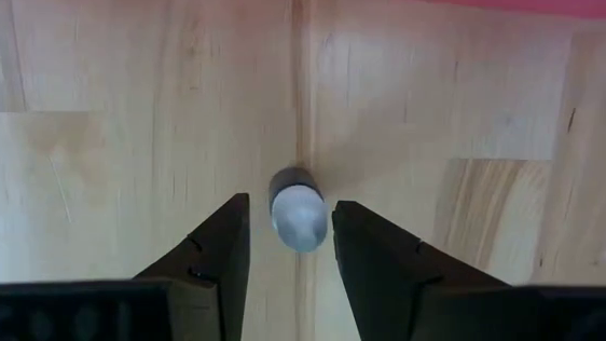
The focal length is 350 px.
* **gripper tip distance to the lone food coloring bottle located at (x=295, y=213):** 0.6 cm
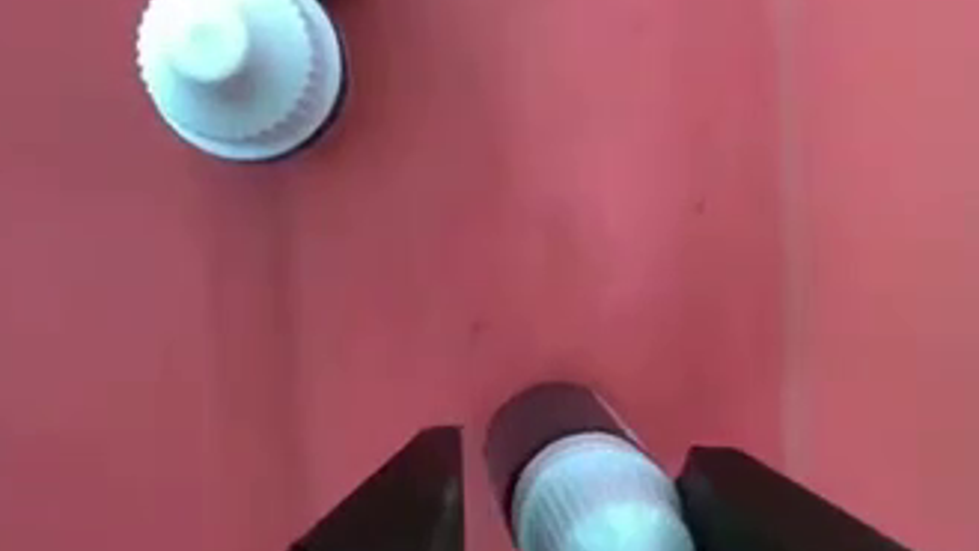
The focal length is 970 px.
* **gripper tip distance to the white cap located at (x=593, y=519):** 1.8 cm
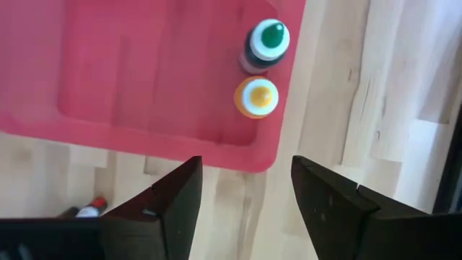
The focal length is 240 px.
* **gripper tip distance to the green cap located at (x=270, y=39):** 9.9 cm
